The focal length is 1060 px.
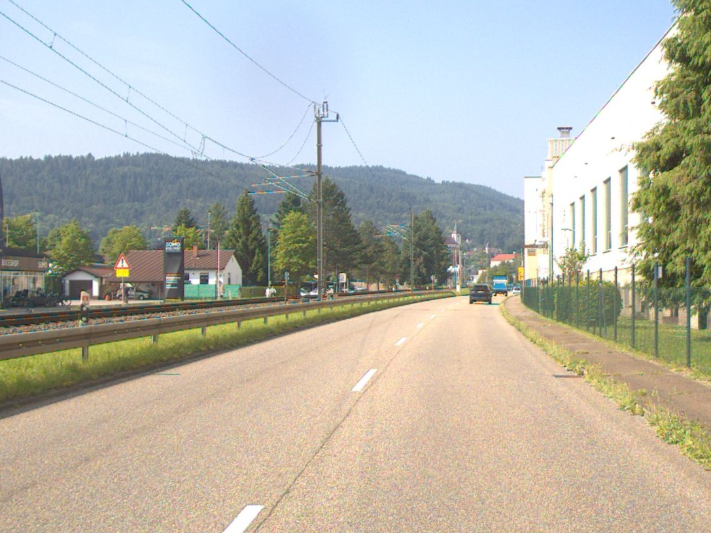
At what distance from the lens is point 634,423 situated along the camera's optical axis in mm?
11961

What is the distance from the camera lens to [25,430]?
11.1 metres

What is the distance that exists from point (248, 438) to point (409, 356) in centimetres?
1287

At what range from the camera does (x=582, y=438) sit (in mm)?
10707

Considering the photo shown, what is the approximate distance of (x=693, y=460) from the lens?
367 inches

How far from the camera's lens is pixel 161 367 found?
1883cm

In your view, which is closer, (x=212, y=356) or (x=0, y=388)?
(x=0, y=388)

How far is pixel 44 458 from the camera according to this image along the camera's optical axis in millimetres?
9412

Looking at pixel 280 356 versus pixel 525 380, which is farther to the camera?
pixel 280 356

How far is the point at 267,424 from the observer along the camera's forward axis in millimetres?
11832

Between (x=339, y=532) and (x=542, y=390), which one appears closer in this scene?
(x=339, y=532)

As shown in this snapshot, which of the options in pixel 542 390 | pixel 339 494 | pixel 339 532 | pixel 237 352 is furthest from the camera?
pixel 237 352

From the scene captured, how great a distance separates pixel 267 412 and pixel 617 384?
5.40m

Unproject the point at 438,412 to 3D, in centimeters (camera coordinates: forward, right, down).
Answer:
(1286, 102, 170)

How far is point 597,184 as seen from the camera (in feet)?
206

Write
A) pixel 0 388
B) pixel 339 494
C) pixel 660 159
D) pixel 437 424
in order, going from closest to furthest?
pixel 339 494 → pixel 437 424 → pixel 0 388 → pixel 660 159

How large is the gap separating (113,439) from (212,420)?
1.68m

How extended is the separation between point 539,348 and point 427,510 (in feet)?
63.7

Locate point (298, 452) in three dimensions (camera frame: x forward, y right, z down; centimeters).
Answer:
(969, -51, 162)

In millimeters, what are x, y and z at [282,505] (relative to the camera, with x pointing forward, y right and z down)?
(7447, -508, 1596)

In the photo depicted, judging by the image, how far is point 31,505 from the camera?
745 cm

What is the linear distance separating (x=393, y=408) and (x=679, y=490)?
5.84 metres

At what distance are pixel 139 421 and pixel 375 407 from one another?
9.78ft
